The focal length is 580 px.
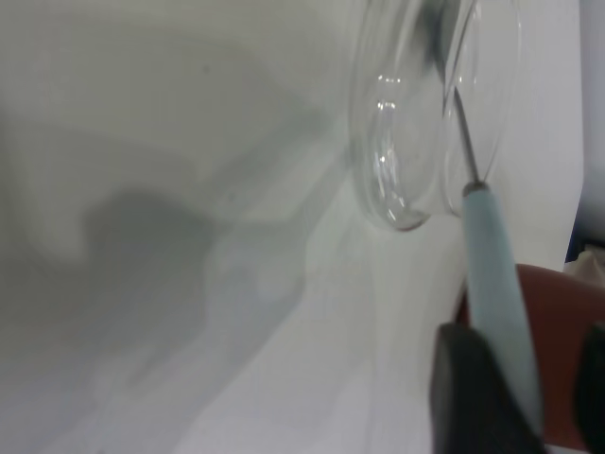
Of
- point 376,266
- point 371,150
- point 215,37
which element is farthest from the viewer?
point 376,266

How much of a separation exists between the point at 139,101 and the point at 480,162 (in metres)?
0.244

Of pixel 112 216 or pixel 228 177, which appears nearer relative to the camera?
pixel 112 216

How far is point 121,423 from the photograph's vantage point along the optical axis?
0.109 meters

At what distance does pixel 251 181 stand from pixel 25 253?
0.054 meters

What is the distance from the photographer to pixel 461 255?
0.304 meters

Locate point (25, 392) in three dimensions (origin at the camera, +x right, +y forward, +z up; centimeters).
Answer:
(-4.3, 8.9, -2.4)

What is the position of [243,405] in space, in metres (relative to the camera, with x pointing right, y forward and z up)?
(-0.016, 0.146, -0.043)

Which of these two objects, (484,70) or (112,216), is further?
(484,70)

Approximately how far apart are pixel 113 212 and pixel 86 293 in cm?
1.4

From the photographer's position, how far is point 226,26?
0.358 feet

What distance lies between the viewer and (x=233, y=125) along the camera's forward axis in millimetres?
117

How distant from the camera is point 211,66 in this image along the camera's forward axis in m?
0.108

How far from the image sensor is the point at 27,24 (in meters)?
0.076

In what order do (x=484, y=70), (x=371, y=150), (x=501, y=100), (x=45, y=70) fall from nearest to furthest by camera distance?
(x=45, y=70), (x=371, y=150), (x=484, y=70), (x=501, y=100)

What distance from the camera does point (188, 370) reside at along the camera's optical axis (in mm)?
123

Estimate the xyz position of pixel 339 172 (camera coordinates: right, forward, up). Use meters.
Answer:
(0.009, 0.163, 0.017)

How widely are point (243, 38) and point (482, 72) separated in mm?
189

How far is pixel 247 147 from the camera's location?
12.3cm

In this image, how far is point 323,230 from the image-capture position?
0.162 metres

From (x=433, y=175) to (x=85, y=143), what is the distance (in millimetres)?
170

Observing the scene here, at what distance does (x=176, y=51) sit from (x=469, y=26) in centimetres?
17.0

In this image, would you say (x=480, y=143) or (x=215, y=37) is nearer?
(x=215, y=37)
